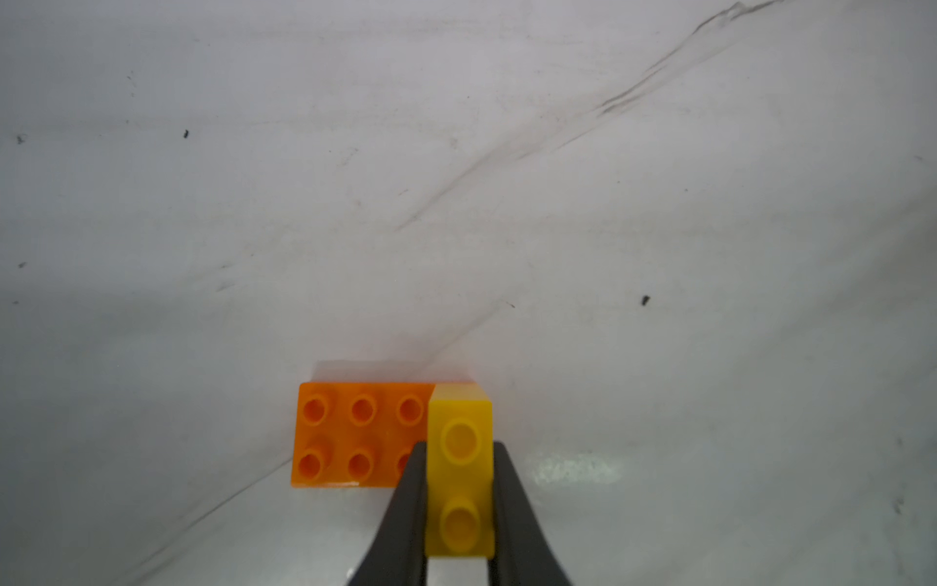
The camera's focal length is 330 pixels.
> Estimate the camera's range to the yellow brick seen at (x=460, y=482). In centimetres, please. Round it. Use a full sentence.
The camera is separated from the yellow brick seen at (x=460, y=482) by 8 centimetres.
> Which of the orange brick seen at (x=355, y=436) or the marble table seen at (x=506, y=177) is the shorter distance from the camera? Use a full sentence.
Of the orange brick seen at (x=355, y=436) and the marble table seen at (x=506, y=177), the one in front from the camera's view is the orange brick.
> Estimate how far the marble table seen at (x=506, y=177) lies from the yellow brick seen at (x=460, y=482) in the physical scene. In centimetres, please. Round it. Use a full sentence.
The actual distance between the yellow brick seen at (x=460, y=482) and the marble table seen at (x=506, y=177) is close to 11 centimetres.
